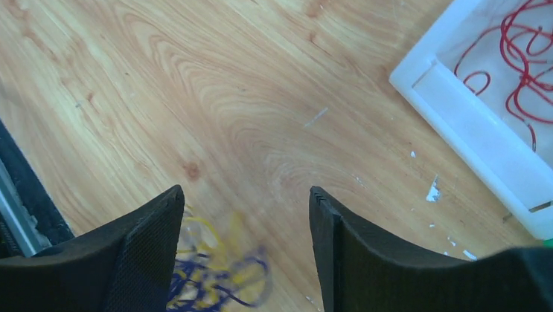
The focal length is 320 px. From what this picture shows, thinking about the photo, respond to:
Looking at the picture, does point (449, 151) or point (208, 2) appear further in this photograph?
point (208, 2)

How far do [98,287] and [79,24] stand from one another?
330 millimetres

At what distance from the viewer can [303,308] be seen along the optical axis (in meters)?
0.216

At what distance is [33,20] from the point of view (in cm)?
32.4

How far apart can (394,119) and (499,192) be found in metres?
0.077

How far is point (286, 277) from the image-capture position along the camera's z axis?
0.729ft

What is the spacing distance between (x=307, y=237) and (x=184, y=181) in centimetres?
10.4

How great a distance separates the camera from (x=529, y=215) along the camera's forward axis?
6.76 inches

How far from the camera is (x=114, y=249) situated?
0.076 meters

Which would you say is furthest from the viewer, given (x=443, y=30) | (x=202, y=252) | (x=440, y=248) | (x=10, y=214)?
(x=10, y=214)

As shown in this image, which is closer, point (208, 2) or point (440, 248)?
point (440, 248)

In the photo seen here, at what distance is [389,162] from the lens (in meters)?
0.223

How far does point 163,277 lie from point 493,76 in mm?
229

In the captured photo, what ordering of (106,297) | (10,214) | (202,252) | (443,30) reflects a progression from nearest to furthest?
(106,297), (443,30), (202,252), (10,214)

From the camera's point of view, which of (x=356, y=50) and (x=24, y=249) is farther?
(x=24, y=249)

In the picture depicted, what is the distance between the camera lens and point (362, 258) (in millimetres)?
77

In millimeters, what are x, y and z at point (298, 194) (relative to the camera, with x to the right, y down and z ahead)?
(16, 27, 231)

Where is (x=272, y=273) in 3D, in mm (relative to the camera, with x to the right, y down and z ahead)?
(-3, 82, 225)

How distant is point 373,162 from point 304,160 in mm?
47

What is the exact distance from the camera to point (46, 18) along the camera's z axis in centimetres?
32.0

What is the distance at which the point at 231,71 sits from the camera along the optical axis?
261 millimetres

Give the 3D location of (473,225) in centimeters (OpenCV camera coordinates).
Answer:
(12.3, 4.3, 20.5)

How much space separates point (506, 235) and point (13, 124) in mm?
423
